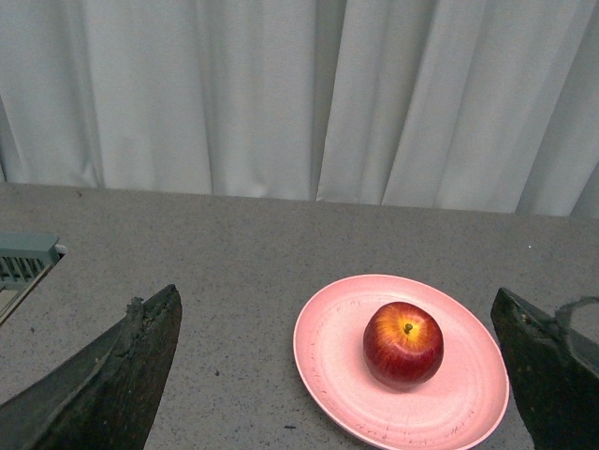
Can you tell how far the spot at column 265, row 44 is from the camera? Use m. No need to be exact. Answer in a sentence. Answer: In this image, the depth of the spot at column 265, row 44 is roughly 0.56 m.
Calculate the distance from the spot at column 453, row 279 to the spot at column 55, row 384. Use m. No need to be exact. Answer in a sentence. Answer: distance from the spot at column 453, row 279 to the spot at column 55, row 384 is roughly 0.56 m
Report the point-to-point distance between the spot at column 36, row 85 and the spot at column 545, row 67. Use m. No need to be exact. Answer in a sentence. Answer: In the real scene, the spot at column 36, row 85 and the spot at column 545, row 67 are separated by 0.81 m, point to point.
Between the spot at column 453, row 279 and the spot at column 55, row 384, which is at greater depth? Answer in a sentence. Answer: Out of the spot at column 453, row 279 and the spot at column 55, row 384, the one further from the camera is the spot at column 453, row 279.
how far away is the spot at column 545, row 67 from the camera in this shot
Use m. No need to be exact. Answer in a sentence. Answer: The camera's distance to the spot at column 545, row 67 comes out to 0.58 m.
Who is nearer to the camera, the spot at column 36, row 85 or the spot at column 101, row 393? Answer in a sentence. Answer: Comparing how far the spot at column 36, row 85 and the spot at column 101, row 393 are from the camera, the nearer is the spot at column 101, row 393.
